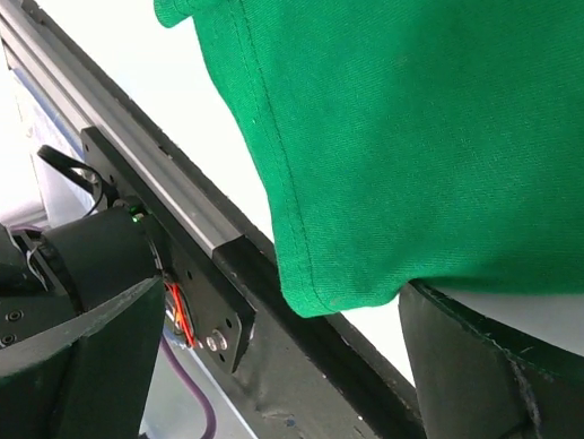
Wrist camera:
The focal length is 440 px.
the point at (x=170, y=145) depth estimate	11.1 in
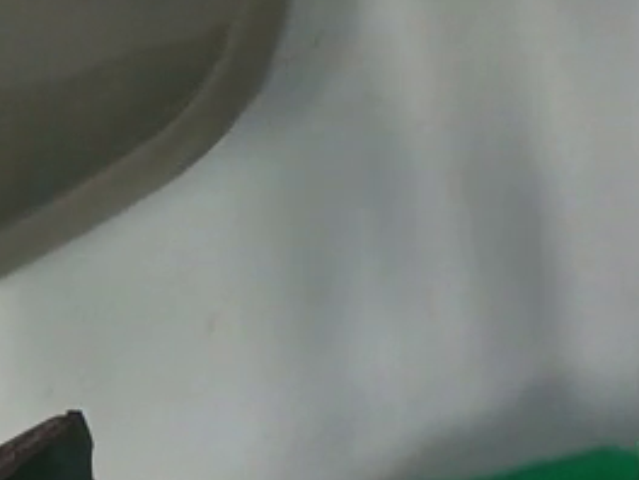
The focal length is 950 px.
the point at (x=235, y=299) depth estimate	10.9 in
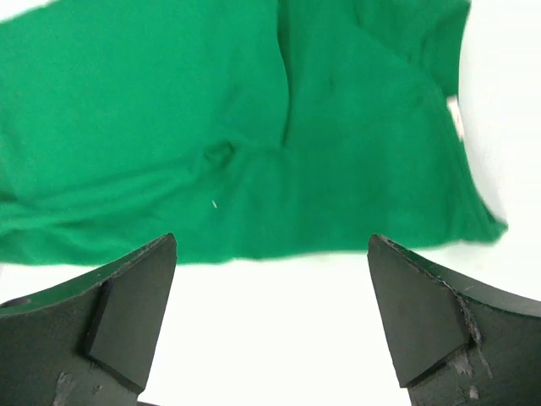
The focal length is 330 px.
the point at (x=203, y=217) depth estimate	13.6 in
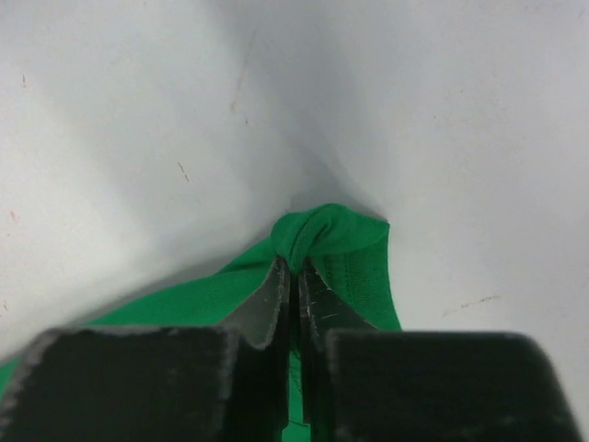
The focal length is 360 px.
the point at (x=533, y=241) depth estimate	5.4 in
